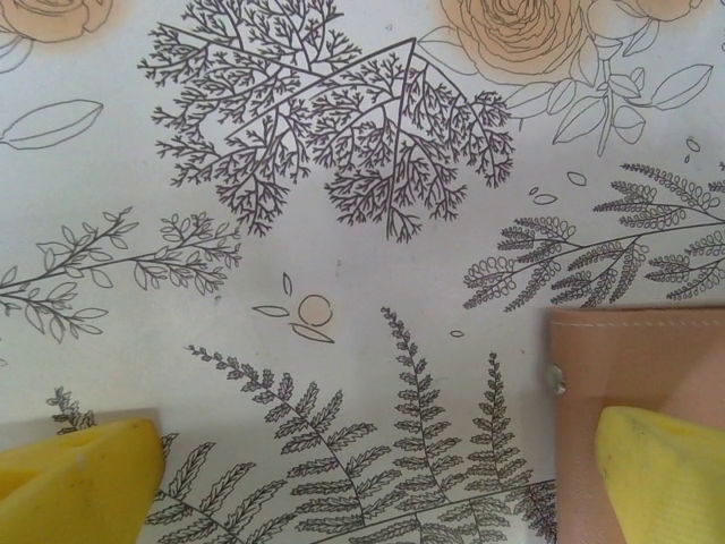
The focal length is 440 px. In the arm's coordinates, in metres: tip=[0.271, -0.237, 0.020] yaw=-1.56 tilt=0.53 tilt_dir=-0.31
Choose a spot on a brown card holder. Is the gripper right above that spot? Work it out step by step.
Brown card holder: pixel (653, 359)
Where the gripper would land: (369, 424)
Offset right in the image: about 0.068 m
Offset up in the image: about 0.012 m
Image right, in the arm's axes = (cos(yaw), sin(yaw)) = (cos(-1.56), sin(-1.56)) = (0.011, -1.000)
Image up, in the arm's axes = (-sin(yaw), cos(yaw)) = (1.000, 0.011)
Move = offset right * image right + offset up * image up = 0.068 * (0.011, -1.000) + 0.012 * (1.000, 0.011) = (0.013, -0.068) m
New position = tip + move = (0.271, -0.237) + (0.013, -0.068) = (0.284, -0.305) m
Distance to move = sqrt(0.013^2 + (-0.068)^2) = 0.069 m
Lined up (within 0.02 m)? 0.069 >= 0.02, so no
